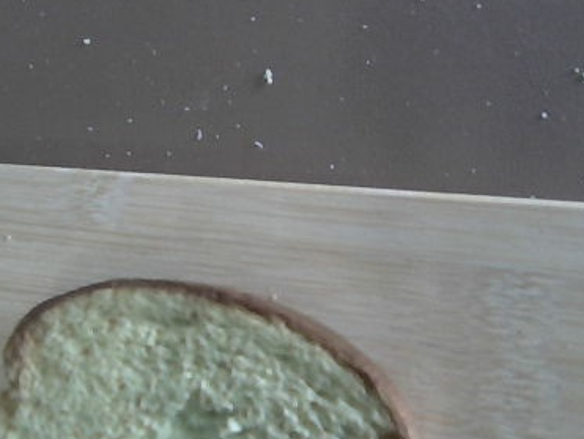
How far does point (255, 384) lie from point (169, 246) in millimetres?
50

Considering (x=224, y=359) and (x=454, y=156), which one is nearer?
(x=224, y=359)

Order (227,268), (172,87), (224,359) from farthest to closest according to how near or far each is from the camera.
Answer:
(172,87)
(227,268)
(224,359)

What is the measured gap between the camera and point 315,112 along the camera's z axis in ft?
0.68

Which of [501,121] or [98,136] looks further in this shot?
[98,136]

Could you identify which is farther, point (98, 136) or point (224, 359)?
point (98, 136)

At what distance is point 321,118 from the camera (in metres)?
0.21

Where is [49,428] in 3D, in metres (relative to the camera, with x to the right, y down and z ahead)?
(-0.058, 0.050, 0.176)

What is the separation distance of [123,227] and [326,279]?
5.9 centimetres

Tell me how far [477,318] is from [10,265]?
0.13m

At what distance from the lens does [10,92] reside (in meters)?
0.24

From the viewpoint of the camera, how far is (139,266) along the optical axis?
0.20 metres

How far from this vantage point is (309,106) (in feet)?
0.68

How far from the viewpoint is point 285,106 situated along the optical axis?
21.0cm

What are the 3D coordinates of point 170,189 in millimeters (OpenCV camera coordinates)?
(-33, -8, 199)

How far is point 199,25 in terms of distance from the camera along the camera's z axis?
222mm

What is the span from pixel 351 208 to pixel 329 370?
0.04m

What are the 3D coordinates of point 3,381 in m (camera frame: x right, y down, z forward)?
(-0.080, 0.045, 0.204)

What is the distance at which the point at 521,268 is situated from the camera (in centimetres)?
17.0

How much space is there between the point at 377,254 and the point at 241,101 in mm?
66

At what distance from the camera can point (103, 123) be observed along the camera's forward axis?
0.23m

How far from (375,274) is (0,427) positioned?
0.325 feet

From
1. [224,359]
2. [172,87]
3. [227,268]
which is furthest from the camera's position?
[172,87]
